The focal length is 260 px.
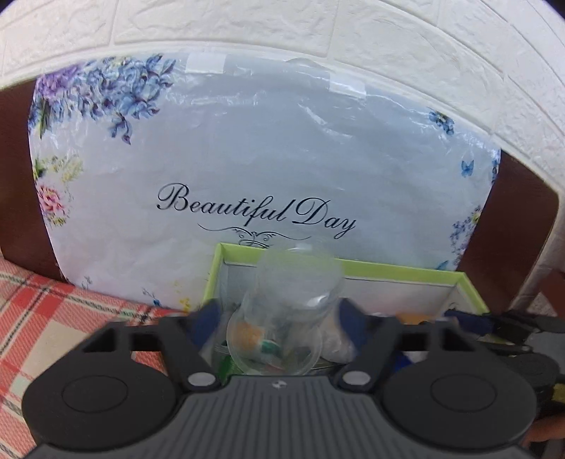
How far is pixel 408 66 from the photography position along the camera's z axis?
0.174 meters

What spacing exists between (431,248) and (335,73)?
7.71 inches

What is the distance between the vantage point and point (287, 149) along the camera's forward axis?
0.630ft

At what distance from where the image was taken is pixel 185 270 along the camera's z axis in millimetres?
251

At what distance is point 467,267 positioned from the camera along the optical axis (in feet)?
0.869

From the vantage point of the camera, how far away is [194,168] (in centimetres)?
19.6

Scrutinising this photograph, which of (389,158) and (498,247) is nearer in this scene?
(389,158)

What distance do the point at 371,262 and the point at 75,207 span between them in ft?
0.996

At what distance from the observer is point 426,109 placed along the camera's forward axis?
178mm

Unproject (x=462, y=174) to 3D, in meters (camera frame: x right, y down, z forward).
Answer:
(0.178, -0.063, 0.204)

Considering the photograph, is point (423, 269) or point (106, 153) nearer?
point (106, 153)

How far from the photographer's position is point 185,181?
7.90 inches

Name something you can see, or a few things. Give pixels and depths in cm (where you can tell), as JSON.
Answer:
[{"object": "clear plastic cup", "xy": [285, 310]}, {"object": "open green box", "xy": [388, 269], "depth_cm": 24.7}]

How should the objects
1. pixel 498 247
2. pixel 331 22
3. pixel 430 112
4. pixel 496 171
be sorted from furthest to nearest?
1. pixel 498 247
2. pixel 496 171
3. pixel 430 112
4. pixel 331 22

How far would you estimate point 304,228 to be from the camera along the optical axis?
0.228 meters

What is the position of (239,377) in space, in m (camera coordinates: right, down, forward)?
(-0.010, 0.036, 0.061)

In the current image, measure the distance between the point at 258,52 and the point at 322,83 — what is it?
0.190 ft

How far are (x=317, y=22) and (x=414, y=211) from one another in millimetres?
189
